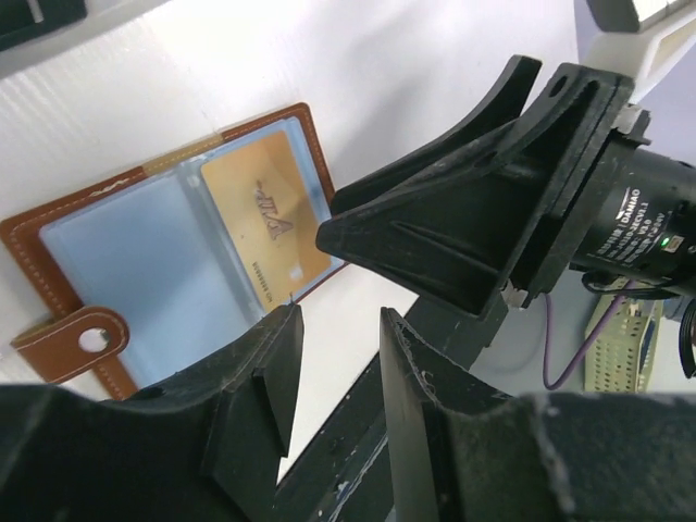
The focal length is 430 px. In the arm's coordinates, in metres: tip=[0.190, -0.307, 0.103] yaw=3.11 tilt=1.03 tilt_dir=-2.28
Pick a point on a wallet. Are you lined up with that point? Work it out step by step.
Wallet: at (153, 265)
Going straight down, the gripper lands at: (214, 277)
Error right in the picture ≈ -0.028 m
Error up in the picture ≈ 0.008 m
Picture right, in the arm's axes = (cos(yaw), sin(yaw)) = (cos(3.11), sin(3.11)) = (-1.000, 0.032)
Picture up, in the arm's axes = (-sin(yaw), cos(yaw)) = (-0.032, -1.000)
Move = error right × picture right + error up × picture up = -0.028 × (-1.000, 0.032) + 0.008 × (-0.032, -1.000) = (0.028, -0.009) m
Goal = tip + move = (0.190, -0.307) + (0.028, -0.009) = (0.218, -0.316) m
Length of the move = √(0.028² + (-0.009)²) = 0.029 m
Lined up (within 0.02 m)? 0.029 ≥ 0.02, so no
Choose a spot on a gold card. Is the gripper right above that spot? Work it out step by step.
Gold card: at (255, 184)
Going straight down, the gripper lands at: (214, 277)
Error right in the picture ≈ 0.025 m
Error up in the picture ≈ 0.046 m
Picture right, in the arm's axes = (cos(yaw), sin(yaw)) = (cos(3.11), sin(3.11)) = (-1.000, 0.032)
Picture up, in the arm's axes = (-sin(yaw), cos(yaw)) = (-0.032, -1.000)
Move = error right × picture right + error up × picture up = 0.025 × (-1.000, 0.032) + 0.046 × (-0.032, -1.000) = (-0.026, -0.045) m
Goal = tip + move = (0.190, -0.307) + (-0.026, -0.045) = (0.164, -0.352) m
Length of the move = √((-0.026)² + (-0.045)²) = 0.052 m
Lined up (within 0.02 m)? 0.052 ≥ 0.02, so no
